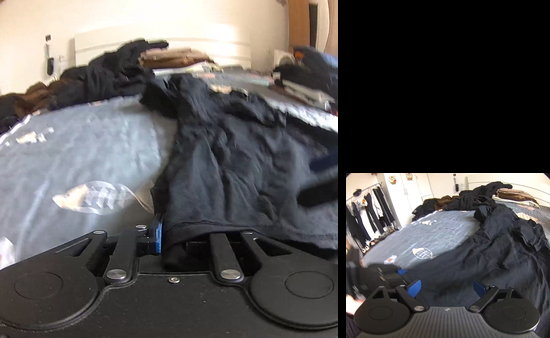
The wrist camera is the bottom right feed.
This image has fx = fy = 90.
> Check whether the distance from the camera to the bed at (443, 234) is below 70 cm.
Yes
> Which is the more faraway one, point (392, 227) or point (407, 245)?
point (392, 227)
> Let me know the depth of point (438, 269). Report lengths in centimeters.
24.9
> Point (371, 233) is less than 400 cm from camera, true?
Yes
